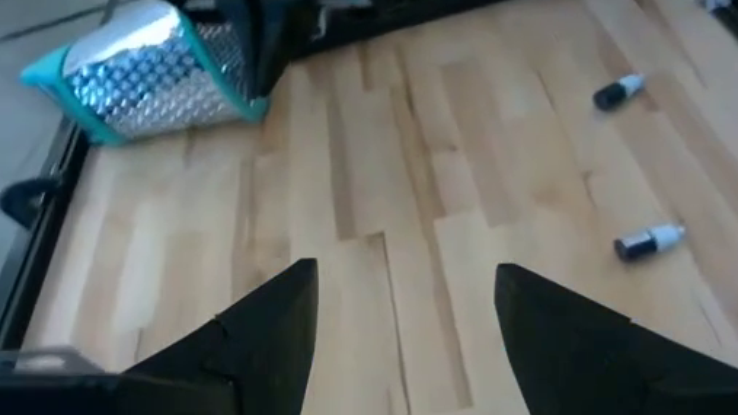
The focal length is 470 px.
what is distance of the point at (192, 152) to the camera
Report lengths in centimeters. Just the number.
54.1
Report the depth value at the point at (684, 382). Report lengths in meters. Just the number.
0.058
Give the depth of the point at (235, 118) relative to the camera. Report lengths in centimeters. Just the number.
53.7
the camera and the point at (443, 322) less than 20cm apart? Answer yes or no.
No
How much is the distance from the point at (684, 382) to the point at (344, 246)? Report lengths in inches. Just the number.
14.6
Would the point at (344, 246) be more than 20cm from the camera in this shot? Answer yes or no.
Yes
